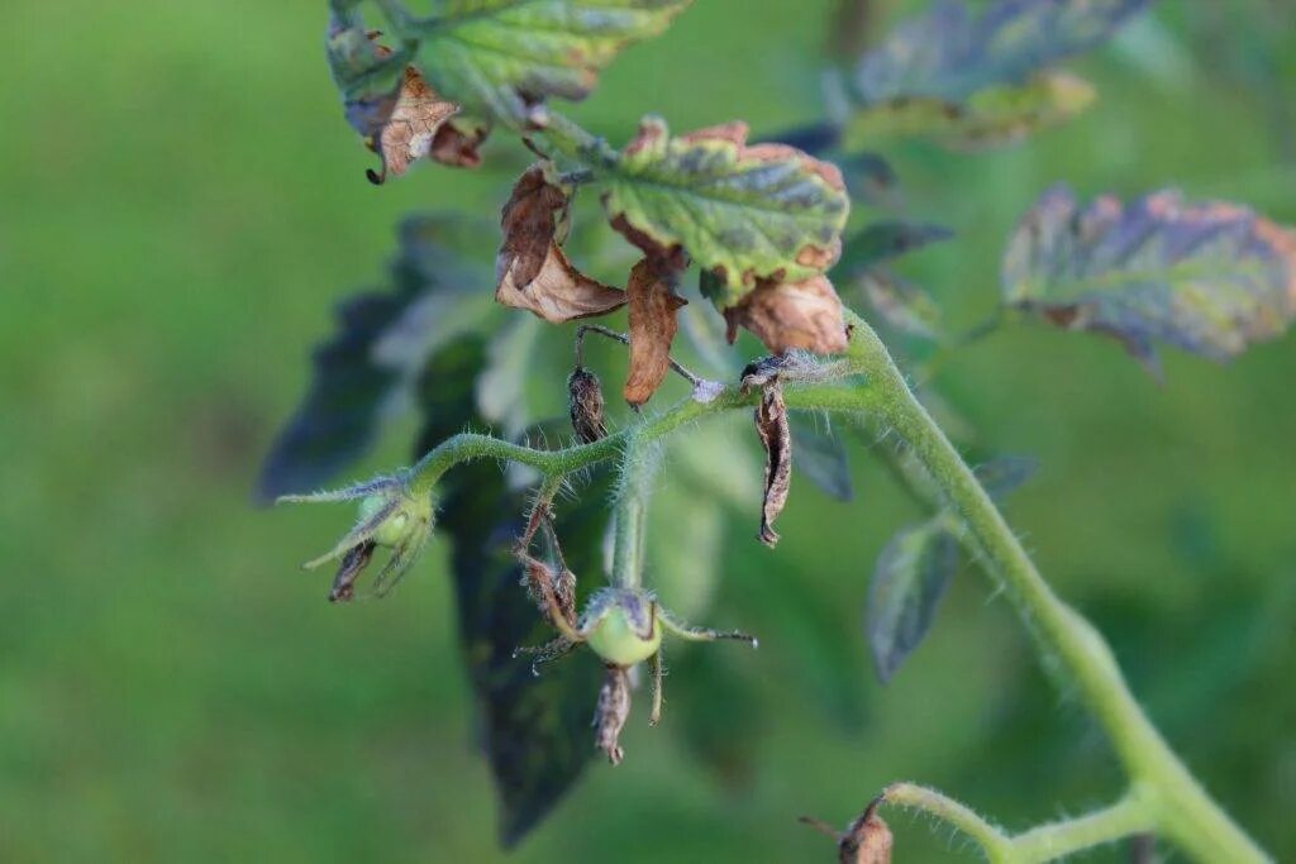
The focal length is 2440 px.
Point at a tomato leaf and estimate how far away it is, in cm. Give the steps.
Position in the image: (373, 359)
Edges: (272, 499), (462, 222)
Apparent span = sqrt((462 - 272)^2 + (499 - 222)^2) = 336 px
Actual span: about 3.9 cm
Depth = focal length * actual span / apparent span = 2440 * 3.9 / 336 = 28.3 cm
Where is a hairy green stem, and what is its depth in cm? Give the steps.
Position in the image: (622, 438)
Edges: (415, 473), (870, 391)
Apparent span = sqrt((870 - 415)^2 + (473 - 391)^2) = 462 px
Actual span: about 4.0 cm
Depth = focal length * actual span / apparent span = 2440 * 4.0 / 462 = 21.1 cm
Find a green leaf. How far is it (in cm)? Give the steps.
Position in the image: (504, 611)
Edges: (457, 339), (547, 814)
Apparent span = sqrt((547 - 457)^2 + (814 - 339)^2) = 483 px
Actual span: about 4.9 cm
Depth = focal length * actual span / apparent span = 2440 * 4.9 / 483 = 24.8 cm
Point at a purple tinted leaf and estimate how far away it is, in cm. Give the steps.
Position in the image: (908, 591)
Edges: (877, 676), (937, 516)
Apparent span = sqrt((937 - 877)^2 + (676 - 516)^2) = 171 px
Actual span: about 1.7 cm
Depth = focal length * actual span / apparent span = 2440 * 1.7 / 171 = 24.3 cm
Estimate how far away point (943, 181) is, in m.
0.381
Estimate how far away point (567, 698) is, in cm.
24.6
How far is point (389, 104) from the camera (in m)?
0.194
